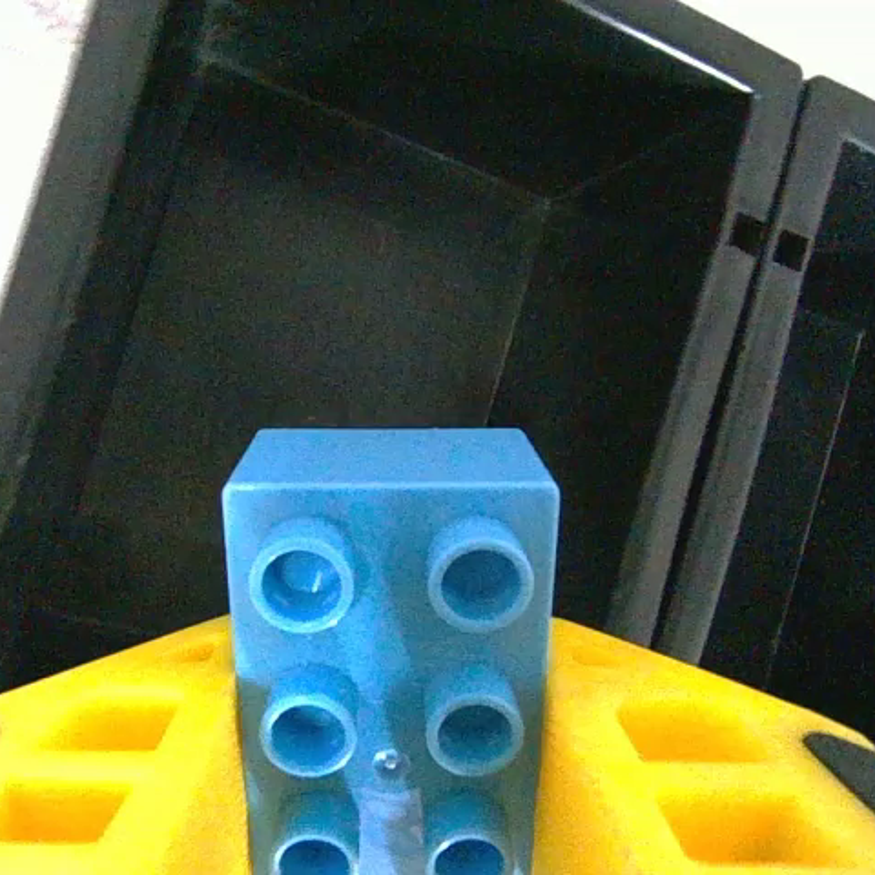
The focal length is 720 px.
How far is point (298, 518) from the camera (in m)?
0.070
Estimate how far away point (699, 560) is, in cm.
13.1
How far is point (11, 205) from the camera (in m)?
0.168
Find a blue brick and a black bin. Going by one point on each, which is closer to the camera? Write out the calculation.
Blue brick: pixel (391, 555), depth ≈ 7.1 cm
Black bin: pixel (325, 210), depth ≈ 18.5 cm
Compare the depths: 7.1 < 18.5
Answer: blue brick
